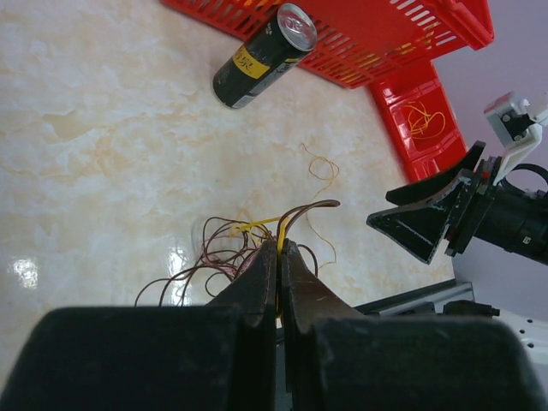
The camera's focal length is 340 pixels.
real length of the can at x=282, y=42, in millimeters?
148 millimetres
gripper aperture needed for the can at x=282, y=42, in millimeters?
54 millimetres
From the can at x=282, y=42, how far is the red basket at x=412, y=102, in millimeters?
485 millimetres
